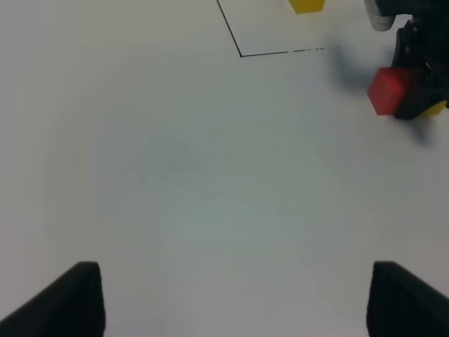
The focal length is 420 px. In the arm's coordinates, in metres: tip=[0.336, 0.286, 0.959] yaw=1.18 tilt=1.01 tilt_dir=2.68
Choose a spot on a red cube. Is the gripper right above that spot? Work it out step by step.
Red cube: at (386, 90)
Spot straight below the gripper: below the picture
Offset right in the picture ~ 0.192 m
Offset up in the picture ~ 0.286 m
Picture right, in the arm's axes = (cos(yaw), sin(yaw)) = (cos(1.18), sin(1.18)) = (0.381, 0.925)
Picture up, in the arm's axes = (-sin(yaw), cos(yaw)) = (-0.925, 0.381)
Move = offset right * picture right + offset up * picture up = 0.192 * (0.381, 0.925) + 0.286 * (-0.925, 0.381) = (-0.191, 0.287) m
Target = tip + move = (0.336, 0.286) + (-0.191, 0.287) = (0.145, 0.573) m
Distance to move = sqrt((-0.191)**2 + 0.287**2) = 0.345 m
Lined up (within 0.02 m)? 0.345 >= 0.02, so no
